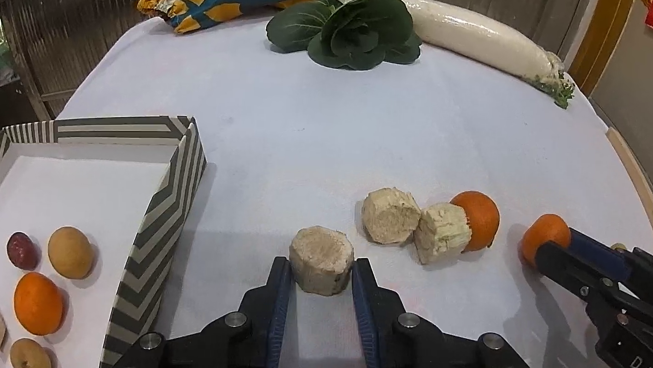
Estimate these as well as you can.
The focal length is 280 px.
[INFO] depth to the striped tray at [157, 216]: 0.103 m
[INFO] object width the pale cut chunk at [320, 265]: 0.027 m
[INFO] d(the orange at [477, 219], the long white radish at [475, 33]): 0.308 m
